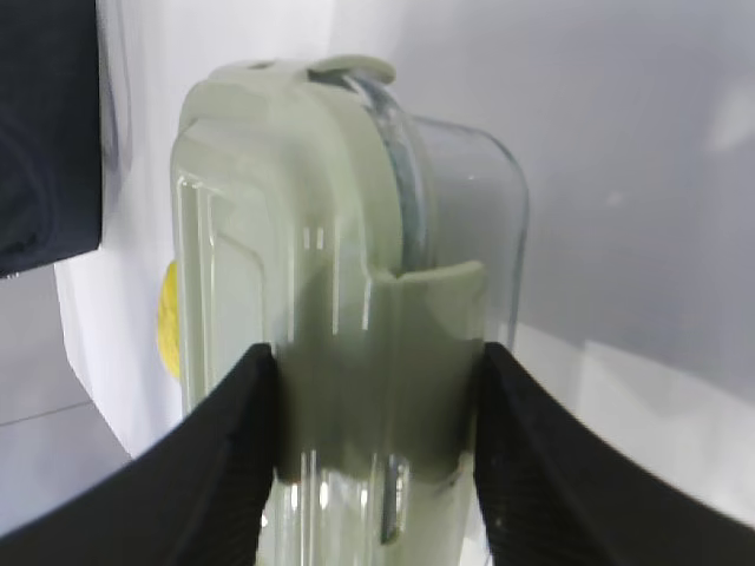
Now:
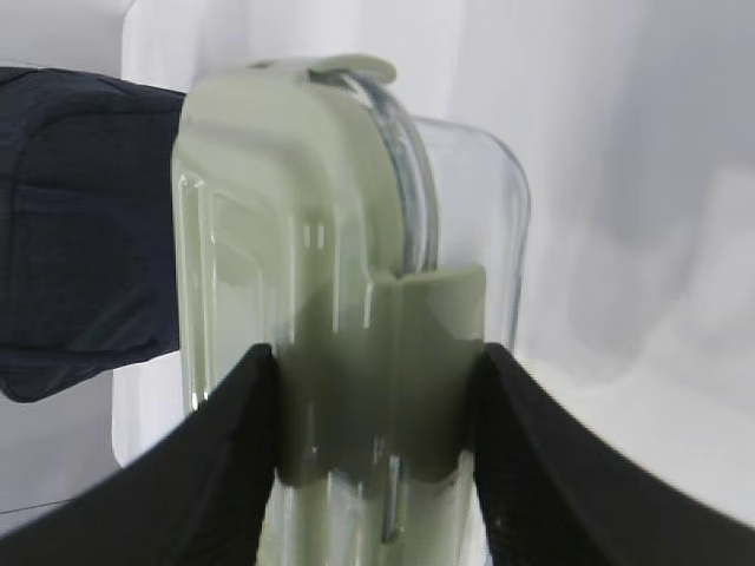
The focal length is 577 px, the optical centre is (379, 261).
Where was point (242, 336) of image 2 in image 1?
moved
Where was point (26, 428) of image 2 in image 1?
out of view
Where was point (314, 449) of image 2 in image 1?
moved
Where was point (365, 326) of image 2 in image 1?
moved
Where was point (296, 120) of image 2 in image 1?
moved
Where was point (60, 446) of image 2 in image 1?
[22, 364]
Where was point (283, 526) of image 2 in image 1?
moved
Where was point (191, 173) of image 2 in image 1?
moved
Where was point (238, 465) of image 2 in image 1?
on the gripper
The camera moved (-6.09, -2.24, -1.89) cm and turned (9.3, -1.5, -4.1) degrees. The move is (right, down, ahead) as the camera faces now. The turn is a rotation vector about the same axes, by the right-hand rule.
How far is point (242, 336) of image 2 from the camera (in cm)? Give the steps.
Match in image 1: it moved, so can't triangulate
Depth ≈ 12.0 cm
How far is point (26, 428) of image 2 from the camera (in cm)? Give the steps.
Match in image 1: out of view, so can't triangulate
Depth ≈ 100.8 cm
